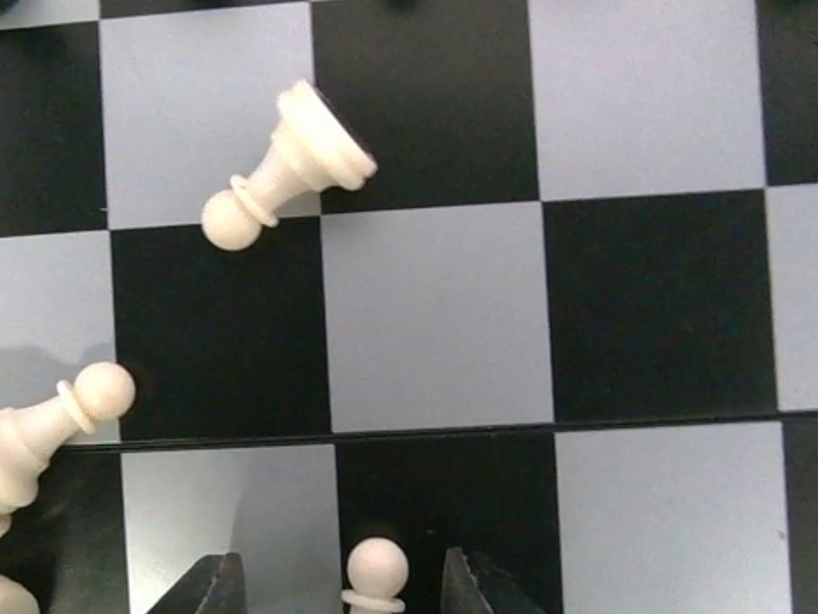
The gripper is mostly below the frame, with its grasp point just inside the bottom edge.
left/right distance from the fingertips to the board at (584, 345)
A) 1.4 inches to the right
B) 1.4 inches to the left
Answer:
A
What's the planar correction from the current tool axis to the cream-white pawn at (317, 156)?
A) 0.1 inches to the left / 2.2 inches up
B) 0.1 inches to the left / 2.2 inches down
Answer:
A
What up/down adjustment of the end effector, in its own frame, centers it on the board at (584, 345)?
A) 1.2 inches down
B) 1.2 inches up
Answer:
B
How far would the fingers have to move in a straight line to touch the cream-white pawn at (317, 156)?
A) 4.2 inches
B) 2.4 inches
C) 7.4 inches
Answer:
B
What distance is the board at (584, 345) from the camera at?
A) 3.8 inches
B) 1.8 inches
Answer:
A
